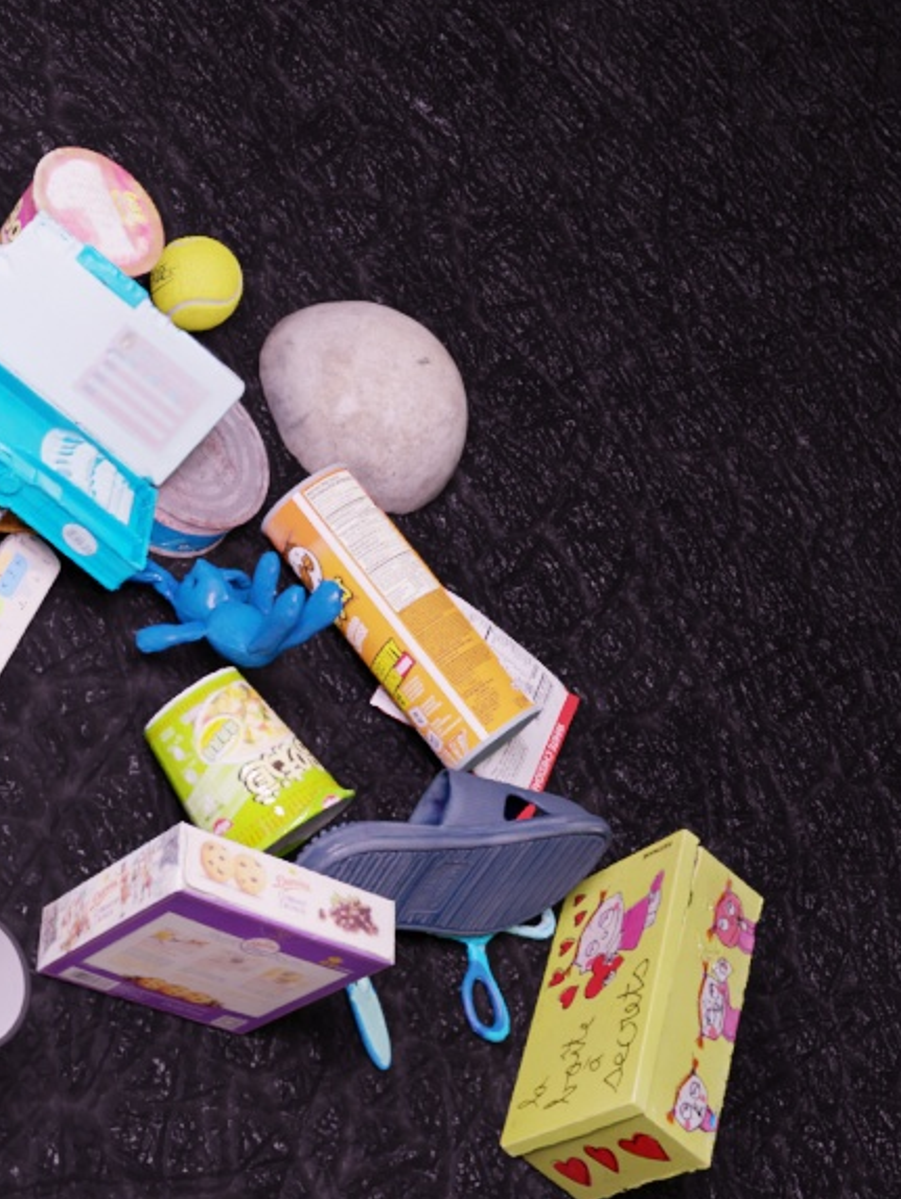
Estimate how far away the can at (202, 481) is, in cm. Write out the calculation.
Edge pixels: (259, 429), (150, 551)
Real size ≈ 10.9 cm
Size in pixels = √((259 − 150)² + (551 − 429)²) = 164 px
Focal length ≈ 1920 px
Depth = focal length × real size ÷ size in pixels = 1920 × 10.9 ÷ 164 = 127.6 cm
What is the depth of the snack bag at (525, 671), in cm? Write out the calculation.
Edge pixels: (381, 688), (536, 790)
Real size ≈ 13.2 cm
Size in pixels = √((536 − 381)² + (790 − 688)²) = 186 px
Depth = focal length × real size ÷ size in pixels = 1920 × 13.2 ÷ 186 = 136.3 cm
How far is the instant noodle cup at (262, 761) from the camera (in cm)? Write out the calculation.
Edge pixels: (171, 699), (305, 841)
Real size ≈ 11.9 cm
Size in pixels = √((305 − 171)² + (841 − 699)²) = 195 px
Depth = focal length × real size ÷ size in pixels = 1920 × 11.9 ÷ 195 = 117.2 cm
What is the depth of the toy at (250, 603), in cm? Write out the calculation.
Edge pixels: (136, 633), (340, 614)
Real size ≈ 12.8 cm
Size in pixels = √((340 − 136)² + (633 − 614)²) = 205 px
Depth = focal length × real size ÷ size in pixels = 1920 × 12.8 ÷ 205 = 119.9 cm
